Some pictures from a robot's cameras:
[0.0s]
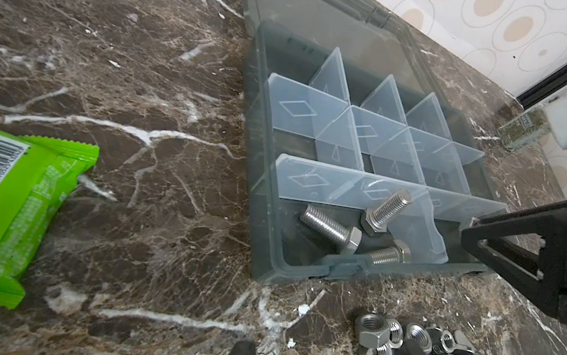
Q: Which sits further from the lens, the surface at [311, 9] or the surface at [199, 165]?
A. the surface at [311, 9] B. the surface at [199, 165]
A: A
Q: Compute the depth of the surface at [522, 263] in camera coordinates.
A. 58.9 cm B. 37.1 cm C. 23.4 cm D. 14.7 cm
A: C
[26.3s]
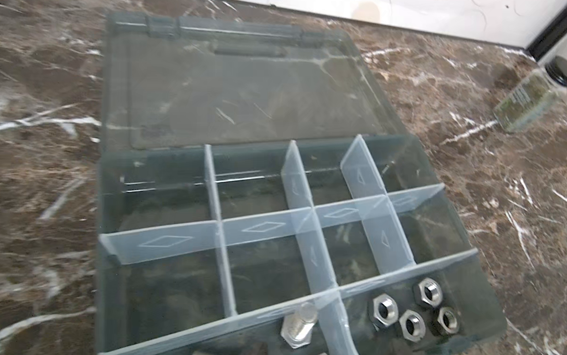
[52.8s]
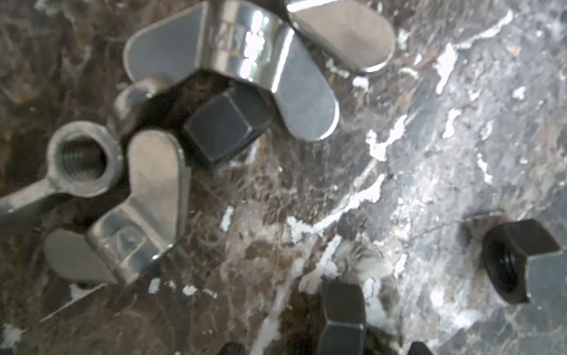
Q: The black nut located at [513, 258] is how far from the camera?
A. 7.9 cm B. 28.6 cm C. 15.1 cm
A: A
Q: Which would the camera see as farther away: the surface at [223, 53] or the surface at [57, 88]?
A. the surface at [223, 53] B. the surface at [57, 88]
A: B
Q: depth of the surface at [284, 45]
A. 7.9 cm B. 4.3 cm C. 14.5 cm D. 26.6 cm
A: A
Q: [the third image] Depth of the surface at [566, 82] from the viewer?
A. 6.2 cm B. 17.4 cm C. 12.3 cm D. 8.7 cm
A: D
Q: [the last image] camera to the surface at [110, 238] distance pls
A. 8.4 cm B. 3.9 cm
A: A
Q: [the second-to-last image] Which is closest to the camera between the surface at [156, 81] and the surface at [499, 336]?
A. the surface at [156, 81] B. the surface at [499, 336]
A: B
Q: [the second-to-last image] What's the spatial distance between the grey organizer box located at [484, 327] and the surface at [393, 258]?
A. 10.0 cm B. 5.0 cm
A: A
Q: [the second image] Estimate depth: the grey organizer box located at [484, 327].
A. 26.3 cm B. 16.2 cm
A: A
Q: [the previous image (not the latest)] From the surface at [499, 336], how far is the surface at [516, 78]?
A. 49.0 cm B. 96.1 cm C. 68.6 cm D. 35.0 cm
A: A
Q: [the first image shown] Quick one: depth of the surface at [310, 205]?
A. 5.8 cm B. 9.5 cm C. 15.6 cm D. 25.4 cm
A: D
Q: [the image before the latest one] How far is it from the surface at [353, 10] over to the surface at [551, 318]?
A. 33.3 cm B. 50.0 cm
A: B
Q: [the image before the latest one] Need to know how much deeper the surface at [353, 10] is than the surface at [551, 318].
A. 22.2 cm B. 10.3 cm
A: A
